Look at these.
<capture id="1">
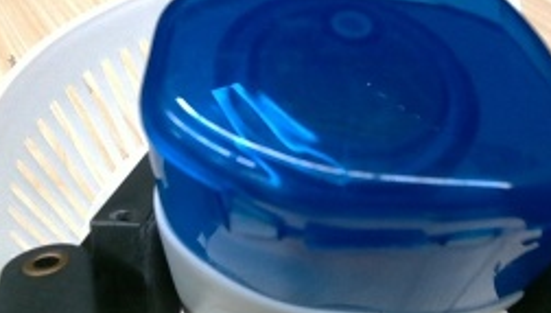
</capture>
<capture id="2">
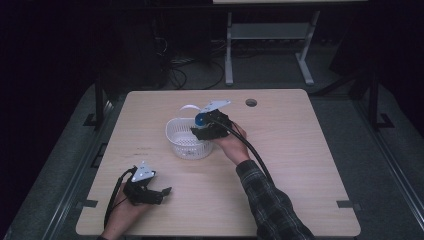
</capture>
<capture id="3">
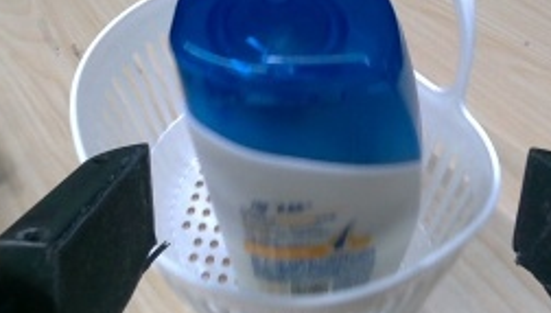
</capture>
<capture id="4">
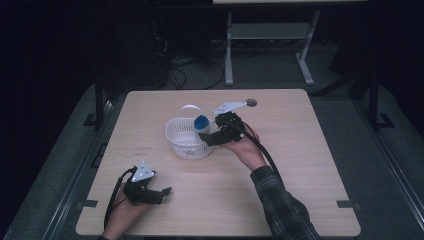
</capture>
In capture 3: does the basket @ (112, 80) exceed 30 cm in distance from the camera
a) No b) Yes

a) No

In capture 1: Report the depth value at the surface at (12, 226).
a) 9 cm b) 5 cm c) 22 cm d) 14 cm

d) 14 cm

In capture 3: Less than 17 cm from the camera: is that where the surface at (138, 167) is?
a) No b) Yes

b) Yes

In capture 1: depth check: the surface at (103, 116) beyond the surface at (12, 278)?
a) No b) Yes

b) Yes

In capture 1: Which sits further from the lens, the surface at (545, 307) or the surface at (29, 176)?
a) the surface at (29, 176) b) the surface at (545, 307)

a) the surface at (29, 176)

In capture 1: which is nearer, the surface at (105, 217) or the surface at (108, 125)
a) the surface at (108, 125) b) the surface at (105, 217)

b) the surface at (105, 217)

